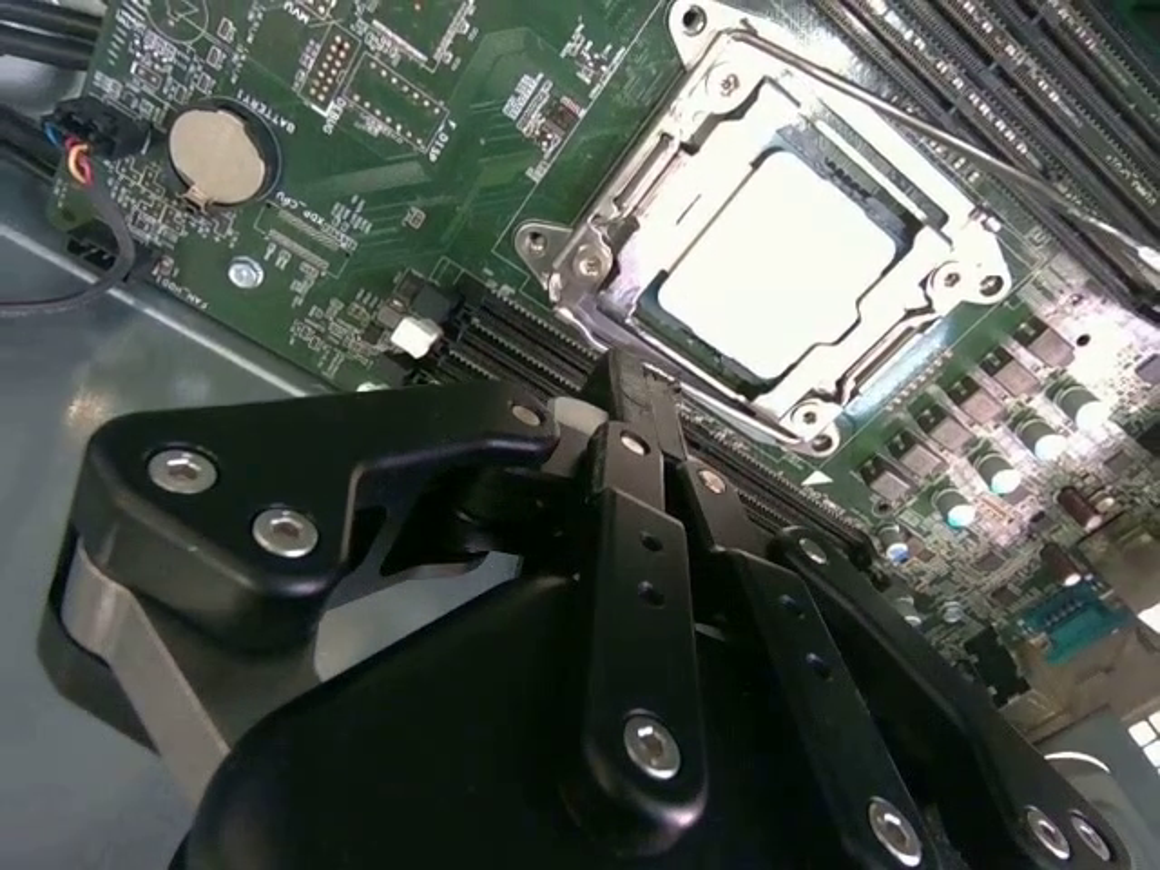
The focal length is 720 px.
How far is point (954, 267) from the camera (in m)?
0.165
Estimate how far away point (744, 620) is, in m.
0.091
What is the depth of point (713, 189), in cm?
15.6
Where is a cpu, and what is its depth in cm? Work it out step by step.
Location: (783, 260)
Edge pixels: (717, 350), (846, 196)
Apparent span = sqrt((846 - 717)^2 + (350 - 196)^2) = 201 px
True span: about 4.5 cm
Distance = focal length * true span / apparent span = 720 * 4.5 / 201 = 16.1 cm
